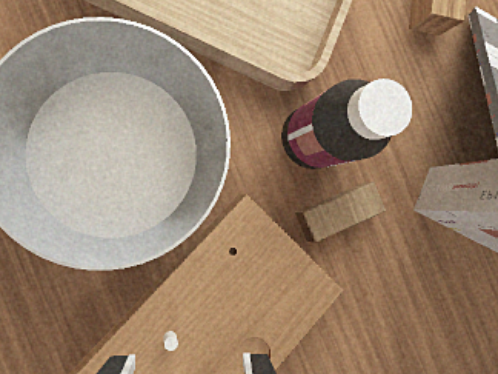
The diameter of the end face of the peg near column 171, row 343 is 8 mm.
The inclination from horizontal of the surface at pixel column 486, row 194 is 90 deg.
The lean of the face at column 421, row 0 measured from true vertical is 0 deg.
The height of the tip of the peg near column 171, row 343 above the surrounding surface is 12 mm.
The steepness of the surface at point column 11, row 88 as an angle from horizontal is 83 deg.
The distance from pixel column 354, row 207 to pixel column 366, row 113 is 104 mm.
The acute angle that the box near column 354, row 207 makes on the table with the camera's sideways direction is 22 deg.
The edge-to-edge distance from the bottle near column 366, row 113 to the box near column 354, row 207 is 22 mm.
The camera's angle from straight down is 13 deg.
